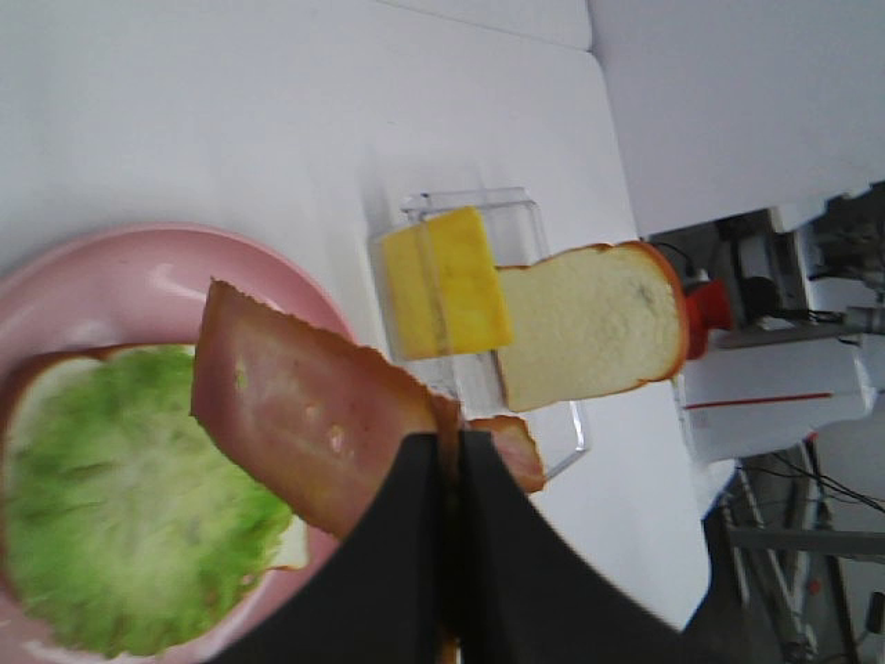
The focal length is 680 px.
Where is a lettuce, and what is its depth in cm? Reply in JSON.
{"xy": [126, 512], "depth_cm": 26.2}
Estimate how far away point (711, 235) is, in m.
3.313
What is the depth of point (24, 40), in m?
0.291
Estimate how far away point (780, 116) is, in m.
0.657
